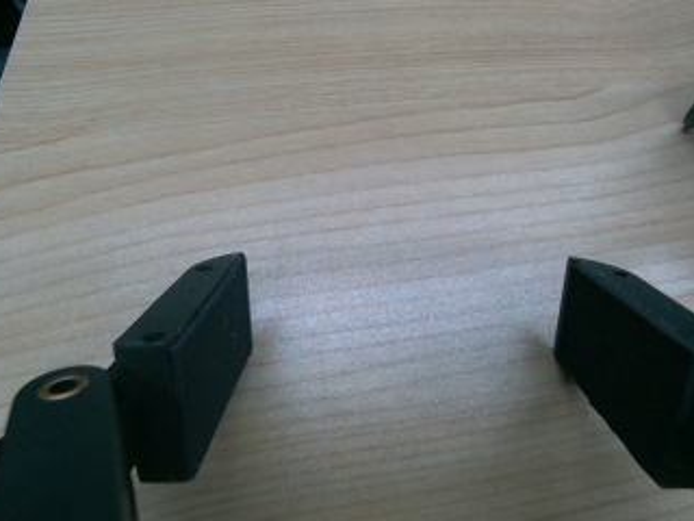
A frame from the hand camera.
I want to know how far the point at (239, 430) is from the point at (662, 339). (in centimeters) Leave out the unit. 8
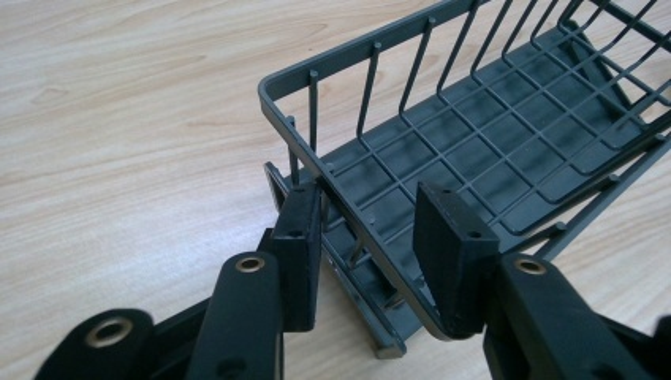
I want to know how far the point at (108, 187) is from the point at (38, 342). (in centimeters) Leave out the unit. 8
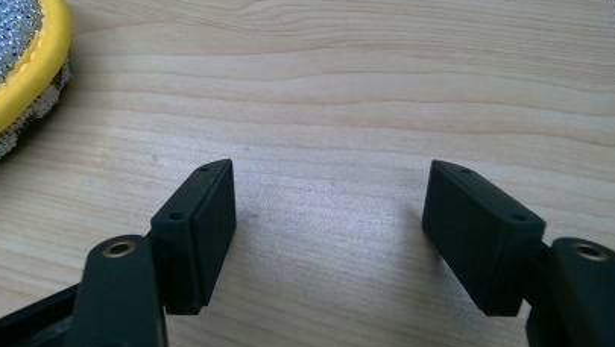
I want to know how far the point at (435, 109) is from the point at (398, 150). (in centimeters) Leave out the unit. 3
